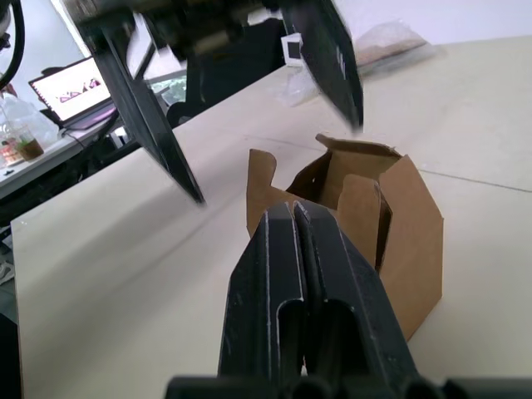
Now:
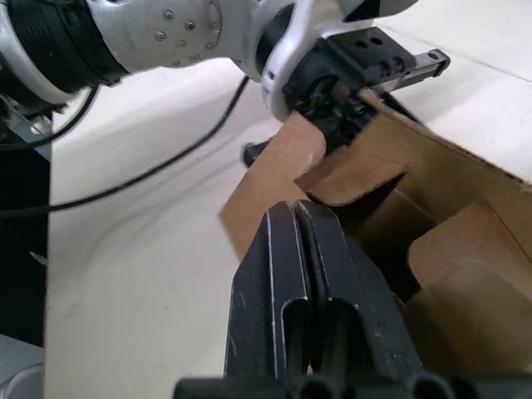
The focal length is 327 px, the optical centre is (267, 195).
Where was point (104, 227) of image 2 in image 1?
[83, 363]
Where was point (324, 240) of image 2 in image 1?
on the gripper
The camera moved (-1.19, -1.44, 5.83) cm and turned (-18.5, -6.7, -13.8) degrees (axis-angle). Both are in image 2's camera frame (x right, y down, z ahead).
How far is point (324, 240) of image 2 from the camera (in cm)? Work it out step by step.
Same point in image 1: it moves with the camera, so can't triangulate
Depth by eye ≈ 7.1 cm
